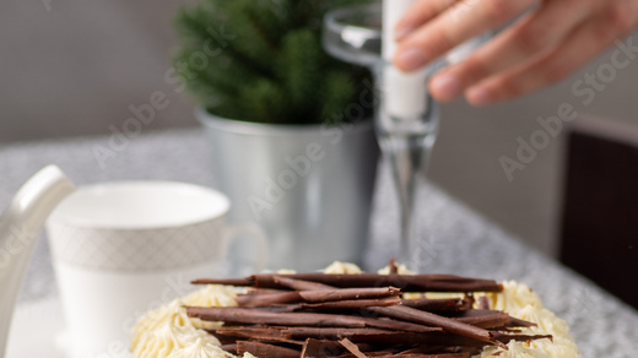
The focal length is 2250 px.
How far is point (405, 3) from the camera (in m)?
1.324
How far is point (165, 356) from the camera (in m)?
1.075
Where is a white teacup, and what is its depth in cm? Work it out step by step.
Pixel: (130, 259)
Edges: (64, 347), (196, 185)
Size in pixels = √((196 − 64)² + (347 − 185)²) = 209 px
True size ≈ 11.8 cm
Depth = focal length × true size / size in pixels = 2250 × 11.8 / 209 = 127.0 cm
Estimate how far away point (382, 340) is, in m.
1.056
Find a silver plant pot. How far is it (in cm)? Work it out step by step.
Pixel: (297, 189)
Edges: (198, 114), (368, 229)
Size in pixels = √((368 − 198)² + (229 − 114)²) = 205 px
True size ≈ 13.1 cm
Depth = focal length × true size / size in pixels = 2250 × 13.1 / 205 = 143.8 cm
